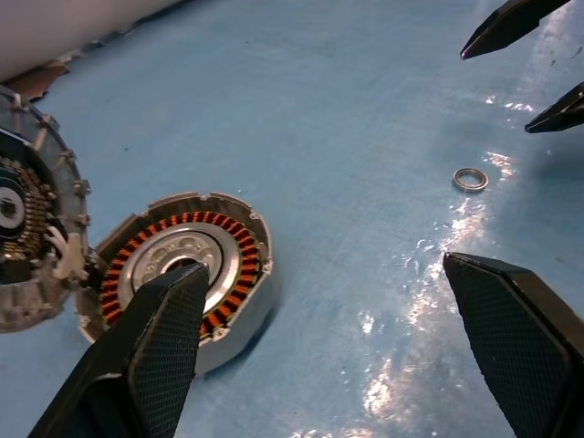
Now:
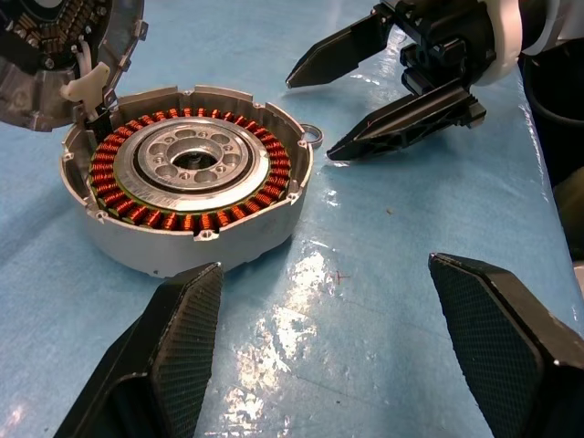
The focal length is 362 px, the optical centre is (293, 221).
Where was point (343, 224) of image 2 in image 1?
hidden
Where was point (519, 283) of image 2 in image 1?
on the gripper
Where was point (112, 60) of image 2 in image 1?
moved
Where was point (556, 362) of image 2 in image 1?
on the gripper
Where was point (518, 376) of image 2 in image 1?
on the gripper
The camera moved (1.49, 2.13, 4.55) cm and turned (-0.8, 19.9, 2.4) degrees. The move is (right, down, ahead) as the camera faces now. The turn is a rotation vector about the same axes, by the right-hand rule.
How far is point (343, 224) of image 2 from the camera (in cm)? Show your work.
In image 1: hidden, so can't triangulate
Estimated depth: about 17.0 cm
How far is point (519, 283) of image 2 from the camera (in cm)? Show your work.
In image 1: it moves with the camera, so can't triangulate
Estimated depth: about 7.5 cm
